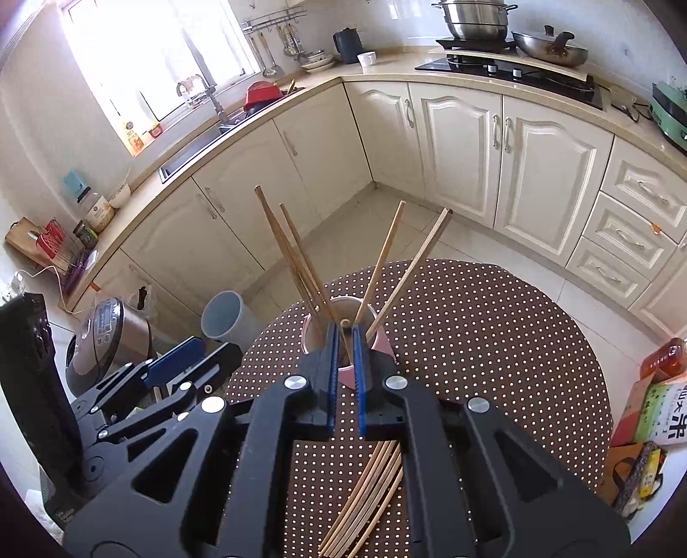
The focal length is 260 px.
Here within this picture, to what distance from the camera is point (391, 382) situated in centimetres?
7.9

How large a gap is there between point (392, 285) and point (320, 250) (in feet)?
3.648

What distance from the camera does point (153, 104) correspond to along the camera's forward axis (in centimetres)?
105.1

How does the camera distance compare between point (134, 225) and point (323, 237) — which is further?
point (323, 237)

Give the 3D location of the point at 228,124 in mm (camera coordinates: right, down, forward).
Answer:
(-631, -759, 1190)

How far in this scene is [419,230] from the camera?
1374 millimetres

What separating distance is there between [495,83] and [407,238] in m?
0.897

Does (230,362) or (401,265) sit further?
(401,265)

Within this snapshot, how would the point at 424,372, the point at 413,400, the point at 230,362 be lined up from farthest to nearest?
the point at 424,372
the point at 230,362
the point at 413,400

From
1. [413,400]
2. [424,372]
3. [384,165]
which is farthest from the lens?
[384,165]

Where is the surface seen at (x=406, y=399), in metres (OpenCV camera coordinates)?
(0.018, 0.040, 0.070)

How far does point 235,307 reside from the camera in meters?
1.173

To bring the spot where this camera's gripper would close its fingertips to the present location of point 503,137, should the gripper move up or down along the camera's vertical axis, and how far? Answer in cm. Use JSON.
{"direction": "up", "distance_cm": 50.1}

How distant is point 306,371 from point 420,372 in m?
0.263

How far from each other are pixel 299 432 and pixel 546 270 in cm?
134.3

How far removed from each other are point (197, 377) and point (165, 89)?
5.786 feet

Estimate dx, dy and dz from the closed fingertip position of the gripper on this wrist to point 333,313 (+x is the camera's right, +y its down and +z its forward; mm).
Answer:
(-13, 15, 147)

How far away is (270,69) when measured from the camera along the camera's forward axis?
1.328 m

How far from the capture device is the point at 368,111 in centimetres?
119.0

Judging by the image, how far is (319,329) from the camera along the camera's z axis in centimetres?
27.6

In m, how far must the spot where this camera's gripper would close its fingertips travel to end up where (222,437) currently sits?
0.082

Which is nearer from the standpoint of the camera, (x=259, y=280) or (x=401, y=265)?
(x=401, y=265)

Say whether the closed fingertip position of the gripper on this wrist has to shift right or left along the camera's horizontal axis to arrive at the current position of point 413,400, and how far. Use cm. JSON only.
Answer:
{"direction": "right", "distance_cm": 1.9}

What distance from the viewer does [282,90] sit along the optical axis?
1205 mm

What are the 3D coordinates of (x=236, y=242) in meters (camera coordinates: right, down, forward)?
(-0.523, -0.107, 1.203)

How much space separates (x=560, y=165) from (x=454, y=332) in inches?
31.31

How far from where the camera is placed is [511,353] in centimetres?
27.9
